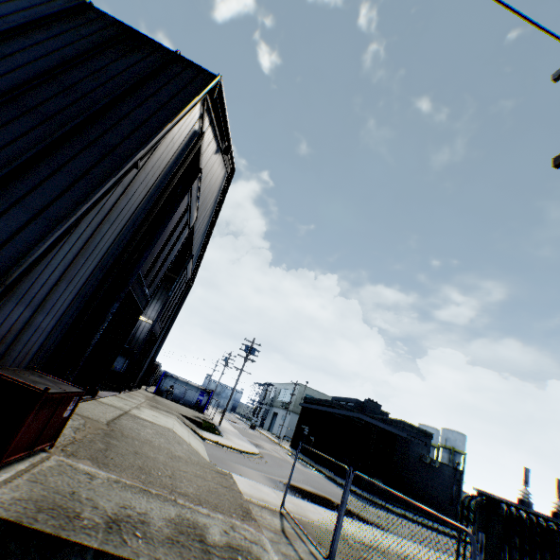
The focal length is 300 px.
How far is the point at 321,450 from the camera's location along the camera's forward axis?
1397 inches

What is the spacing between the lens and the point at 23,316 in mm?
6008

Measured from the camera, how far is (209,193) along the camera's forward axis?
1896 centimetres

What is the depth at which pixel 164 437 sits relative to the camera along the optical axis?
11426 mm

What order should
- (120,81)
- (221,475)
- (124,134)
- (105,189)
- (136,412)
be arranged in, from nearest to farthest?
(105,189), (124,134), (120,81), (221,475), (136,412)

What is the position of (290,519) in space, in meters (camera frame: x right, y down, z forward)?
(0.33, 7.72, 9.75)

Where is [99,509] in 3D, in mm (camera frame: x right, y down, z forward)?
(-2705, 3429, 4453)

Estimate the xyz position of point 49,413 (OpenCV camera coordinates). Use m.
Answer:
(-4.05, 2.34, 5.19)

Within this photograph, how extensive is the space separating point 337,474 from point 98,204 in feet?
111

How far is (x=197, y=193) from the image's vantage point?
1500 centimetres

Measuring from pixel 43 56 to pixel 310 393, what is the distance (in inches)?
2256

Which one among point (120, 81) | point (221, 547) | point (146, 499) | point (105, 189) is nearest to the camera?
point (221, 547)

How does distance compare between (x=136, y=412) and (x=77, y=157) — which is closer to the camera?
(x=77, y=157)

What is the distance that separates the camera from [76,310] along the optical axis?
27.0 ft

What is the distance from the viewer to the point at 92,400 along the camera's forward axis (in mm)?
12814

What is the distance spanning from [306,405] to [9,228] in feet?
134

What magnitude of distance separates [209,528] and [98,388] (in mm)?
10844

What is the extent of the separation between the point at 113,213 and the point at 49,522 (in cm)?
645

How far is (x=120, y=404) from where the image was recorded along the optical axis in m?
14.9

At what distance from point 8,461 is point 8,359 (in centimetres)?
264

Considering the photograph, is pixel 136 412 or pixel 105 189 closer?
pixel 105 189

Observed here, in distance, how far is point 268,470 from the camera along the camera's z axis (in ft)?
59.9

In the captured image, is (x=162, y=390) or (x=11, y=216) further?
(x=162, y=390)
